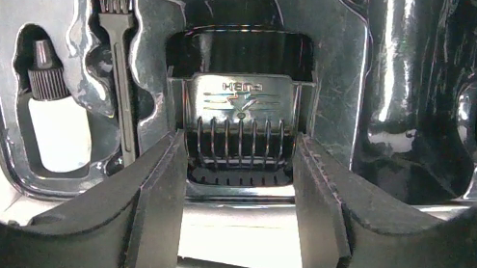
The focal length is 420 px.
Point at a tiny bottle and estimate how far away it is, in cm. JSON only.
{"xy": [59, 115], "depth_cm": 15.8}
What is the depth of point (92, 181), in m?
0.166
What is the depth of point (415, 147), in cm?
18.1
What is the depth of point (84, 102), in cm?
15.6
